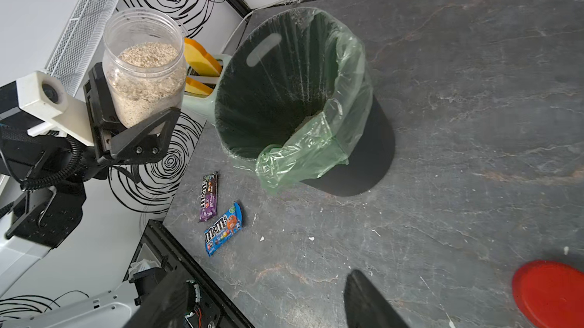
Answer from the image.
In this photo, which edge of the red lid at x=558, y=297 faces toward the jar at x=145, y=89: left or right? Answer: Left
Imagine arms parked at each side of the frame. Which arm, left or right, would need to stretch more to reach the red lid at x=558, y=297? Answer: Left
